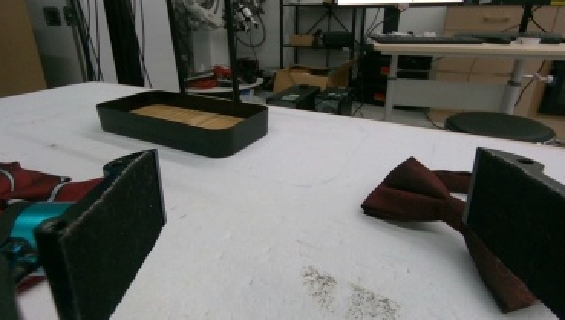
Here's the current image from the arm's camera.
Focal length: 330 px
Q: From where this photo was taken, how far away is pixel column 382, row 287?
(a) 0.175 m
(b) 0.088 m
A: a
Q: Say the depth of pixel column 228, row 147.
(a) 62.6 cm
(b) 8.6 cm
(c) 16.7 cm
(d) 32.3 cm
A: d
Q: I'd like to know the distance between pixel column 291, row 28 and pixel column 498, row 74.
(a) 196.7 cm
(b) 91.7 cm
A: a
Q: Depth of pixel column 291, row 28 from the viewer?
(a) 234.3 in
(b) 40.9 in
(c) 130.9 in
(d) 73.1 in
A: c
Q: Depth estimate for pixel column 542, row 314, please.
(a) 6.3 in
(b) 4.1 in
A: a
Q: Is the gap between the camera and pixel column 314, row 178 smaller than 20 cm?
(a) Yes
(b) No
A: b
